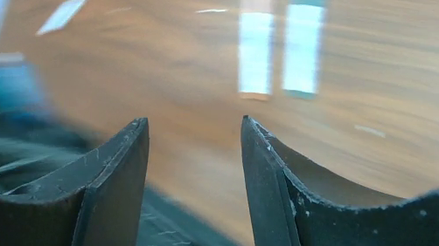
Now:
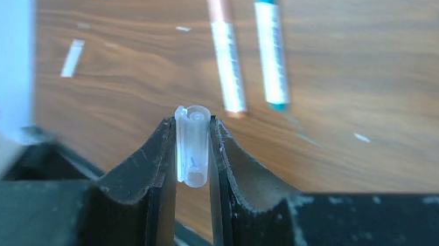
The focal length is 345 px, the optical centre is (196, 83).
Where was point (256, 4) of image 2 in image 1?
[298, 5]
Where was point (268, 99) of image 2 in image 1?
[286, 87]
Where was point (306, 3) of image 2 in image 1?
[347, 14]
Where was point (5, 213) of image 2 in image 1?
on the gripper
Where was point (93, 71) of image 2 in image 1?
[88, 30]
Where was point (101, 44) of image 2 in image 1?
[106, 6]
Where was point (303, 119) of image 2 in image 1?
[322, 110]
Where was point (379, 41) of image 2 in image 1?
[404, 57]
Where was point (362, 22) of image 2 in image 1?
[393, 39]
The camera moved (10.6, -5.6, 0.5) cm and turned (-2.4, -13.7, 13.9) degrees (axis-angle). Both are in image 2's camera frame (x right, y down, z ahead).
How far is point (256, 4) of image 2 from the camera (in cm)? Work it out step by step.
In image 1: (298, 5)
Lens distortion: small
With the camera's turn undone = (298, 5) rotated by (2.4, 13.7, -13.9) degrees = (370, -55)
Disparity in x = 370 - 256 = 114 px
Pixels from centre = 370 - 196 = 174 px
Depth = (focal length × move right - pixels from centre × move ahead) / disparity = (345 × 10.6 - 174 × 0.5) / 114 = (3657 - 87) / 114 = 3570 / 114 = 31.3 cm
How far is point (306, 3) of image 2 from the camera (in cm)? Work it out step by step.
In image 1: (347, 14)
Lens distortion: small
With the camera's turn undone = (347, 14) rotated by (2.4, 13.7, -13.9) degrees = (433, -63)
Disparity in x = 433 - 306 = 127 px
Pixels from centre = 433 - 196 = 237 px
Depth = (focal length × move right - pixels from centre × move ahead) / disparity = (345 × 10.6 - 237 × 0.5) / 127 = (3657 - 118.5) / 127 = 3538.5 / 127 = 27.9 cm
